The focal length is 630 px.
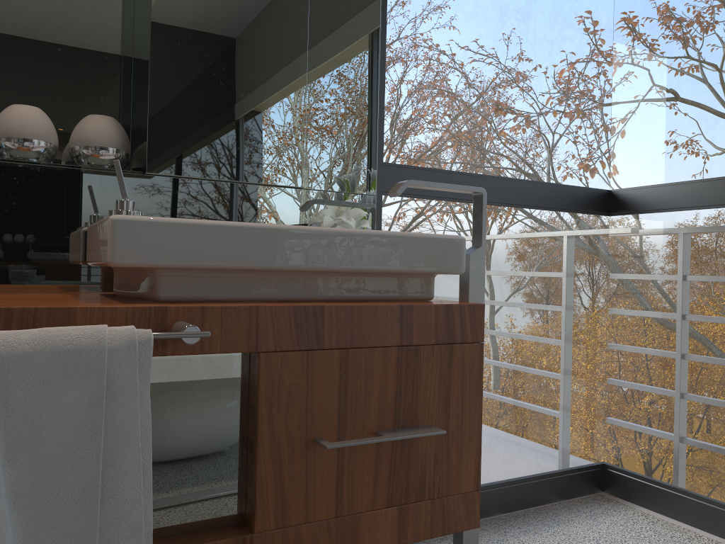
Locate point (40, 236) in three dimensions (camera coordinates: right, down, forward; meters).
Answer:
(-0.69, -0.06, 1.35)

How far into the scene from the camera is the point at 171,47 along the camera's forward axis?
146cm

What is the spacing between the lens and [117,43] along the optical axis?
163 centimetres

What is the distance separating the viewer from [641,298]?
13.8 metres

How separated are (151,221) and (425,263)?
57 cm

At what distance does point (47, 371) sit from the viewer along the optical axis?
33.8 inches

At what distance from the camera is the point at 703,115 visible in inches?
163

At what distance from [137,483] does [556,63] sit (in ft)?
14.7

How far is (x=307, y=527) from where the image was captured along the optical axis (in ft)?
3.77

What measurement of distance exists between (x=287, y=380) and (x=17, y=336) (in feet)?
1.46

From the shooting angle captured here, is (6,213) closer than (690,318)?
Yes

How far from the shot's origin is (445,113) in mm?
14896

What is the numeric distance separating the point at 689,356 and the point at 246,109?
589 centimetres

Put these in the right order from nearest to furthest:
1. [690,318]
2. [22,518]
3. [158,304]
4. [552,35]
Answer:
[22,518], [158,304], [552,35], [690,318]

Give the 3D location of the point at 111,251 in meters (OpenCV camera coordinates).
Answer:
(-0.42, -0.02, 1.04)

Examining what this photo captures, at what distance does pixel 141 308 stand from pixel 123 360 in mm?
118

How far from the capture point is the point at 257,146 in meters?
1.57

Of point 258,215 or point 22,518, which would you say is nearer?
point 22,518

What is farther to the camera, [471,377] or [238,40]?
[238,40]

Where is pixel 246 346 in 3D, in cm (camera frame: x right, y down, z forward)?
(-20, 14, 109)

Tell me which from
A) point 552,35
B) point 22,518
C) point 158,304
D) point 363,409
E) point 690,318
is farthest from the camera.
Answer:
point 690,318

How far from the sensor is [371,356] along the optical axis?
121 cm

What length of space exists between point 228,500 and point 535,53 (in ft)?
13.9
